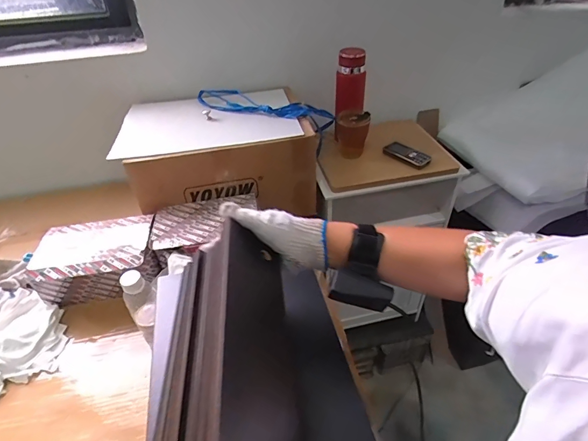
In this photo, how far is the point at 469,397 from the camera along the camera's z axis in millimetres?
1348

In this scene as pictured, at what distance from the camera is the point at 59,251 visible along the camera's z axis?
762 mm

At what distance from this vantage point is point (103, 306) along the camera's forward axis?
80.5 cm

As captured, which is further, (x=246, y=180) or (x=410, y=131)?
(x=410, y=131)

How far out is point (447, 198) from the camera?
1.14m

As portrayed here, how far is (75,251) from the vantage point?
0.76m

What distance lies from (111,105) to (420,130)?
1.00 metres

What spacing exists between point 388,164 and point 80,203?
0.91m

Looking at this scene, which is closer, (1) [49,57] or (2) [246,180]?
(2) [246,180]

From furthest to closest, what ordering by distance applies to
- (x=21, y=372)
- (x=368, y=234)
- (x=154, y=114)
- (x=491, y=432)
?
(x=491, y=432) > (x=154, y=114) > (x=21, y=372) > (x=368, y=234)

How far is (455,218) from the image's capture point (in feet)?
3.67

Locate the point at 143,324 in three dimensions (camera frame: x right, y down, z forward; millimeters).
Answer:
(-266, 184, 643)

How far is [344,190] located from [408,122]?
0.39 meters

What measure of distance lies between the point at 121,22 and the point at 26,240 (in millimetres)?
674

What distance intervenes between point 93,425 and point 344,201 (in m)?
0.82

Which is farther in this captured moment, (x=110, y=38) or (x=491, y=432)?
(x=491, y=432)

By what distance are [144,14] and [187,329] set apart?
0.95 meters

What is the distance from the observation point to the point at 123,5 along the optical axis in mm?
1004

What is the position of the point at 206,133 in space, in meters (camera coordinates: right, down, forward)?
(-0.231, -0.233, 0.968)

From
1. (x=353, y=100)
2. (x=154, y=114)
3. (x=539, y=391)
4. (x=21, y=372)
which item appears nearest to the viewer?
(x=539, y=391)

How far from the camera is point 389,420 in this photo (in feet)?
4.38

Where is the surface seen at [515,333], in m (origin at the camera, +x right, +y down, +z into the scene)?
(0.157, 0.080, 0.258)

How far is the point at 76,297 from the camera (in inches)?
30.76
